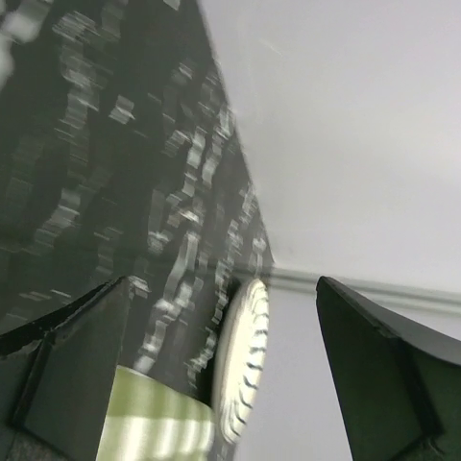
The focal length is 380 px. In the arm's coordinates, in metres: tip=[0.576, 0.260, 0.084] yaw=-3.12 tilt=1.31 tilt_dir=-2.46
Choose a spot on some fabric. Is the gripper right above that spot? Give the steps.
Fabric: at (156, 423)
Going straight down, the gripper lands at: (65, 265)
Offset right in the image ≈ 0.052 m
Offset up in the image ≈ -0.123 m
Image right, in the arm's axes = (cos(yaw), sin(yaw)) = (cos(-3.12), sin(-3.12)) = (-1.000, -0.022)
Image up, in the arm's axes = (-sin(yaw), cos(yaw)) = (0.022, -1.000)
Move = offset right * image right + offset up * image up = 0.052 * (-1.000, -0.022) + (-0.123) * (0.022, -1.000) = (-0.055, 0.122) m
Target = tip + move = (0.576, 0.260) + (-0.055, 0.122) = (0.521, 0.382) m
Distance to move = sqrt((-0.055)^2 + 0.122^2) = 0.134 m
Lined up (within 0.02 m)? 0.134 >= 0.02, so no
